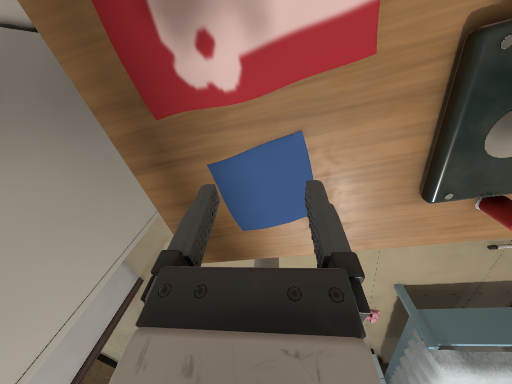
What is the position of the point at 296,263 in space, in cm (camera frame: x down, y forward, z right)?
(60.0, 155.8, 34.0)

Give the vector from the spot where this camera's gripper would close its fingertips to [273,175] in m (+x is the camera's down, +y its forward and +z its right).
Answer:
(-0.023, 0.137, 0.022)

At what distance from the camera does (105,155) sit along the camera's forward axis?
0.56m

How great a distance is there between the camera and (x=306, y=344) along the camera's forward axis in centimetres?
5.0

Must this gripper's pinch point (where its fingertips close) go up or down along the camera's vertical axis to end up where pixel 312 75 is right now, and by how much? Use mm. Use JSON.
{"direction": "up", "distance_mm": 123}

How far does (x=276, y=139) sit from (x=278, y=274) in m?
0.20

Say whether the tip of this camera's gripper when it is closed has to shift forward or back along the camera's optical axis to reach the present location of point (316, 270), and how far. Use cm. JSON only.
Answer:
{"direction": "back", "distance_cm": 6.5}

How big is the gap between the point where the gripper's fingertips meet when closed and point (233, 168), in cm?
14.4

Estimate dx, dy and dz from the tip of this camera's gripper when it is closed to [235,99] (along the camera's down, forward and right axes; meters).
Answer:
(-0.107, 0.086, -0.027)

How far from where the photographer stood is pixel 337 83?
7.90 inches

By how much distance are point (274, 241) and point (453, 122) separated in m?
0.28

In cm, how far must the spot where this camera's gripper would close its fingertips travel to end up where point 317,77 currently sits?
15.4

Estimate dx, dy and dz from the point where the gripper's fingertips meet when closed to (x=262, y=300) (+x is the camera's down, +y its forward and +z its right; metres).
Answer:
(0.035, -0.071, -0.001)

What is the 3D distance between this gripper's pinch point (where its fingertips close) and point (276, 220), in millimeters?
193

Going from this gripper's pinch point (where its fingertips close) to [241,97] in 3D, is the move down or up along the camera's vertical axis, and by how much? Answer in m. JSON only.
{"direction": "up", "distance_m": 0.109}

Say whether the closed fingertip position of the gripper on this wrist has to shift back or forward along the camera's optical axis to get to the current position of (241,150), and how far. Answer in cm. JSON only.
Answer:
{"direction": "forward", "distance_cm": 12.2}

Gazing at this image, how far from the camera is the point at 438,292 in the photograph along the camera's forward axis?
1620 millimetres

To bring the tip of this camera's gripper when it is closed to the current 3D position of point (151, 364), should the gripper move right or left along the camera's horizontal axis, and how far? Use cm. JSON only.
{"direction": "left", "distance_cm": 3.1}

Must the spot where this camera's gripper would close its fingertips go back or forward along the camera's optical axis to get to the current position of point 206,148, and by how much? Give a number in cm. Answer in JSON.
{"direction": "forward", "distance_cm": 12.4}

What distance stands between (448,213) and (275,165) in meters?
0.27
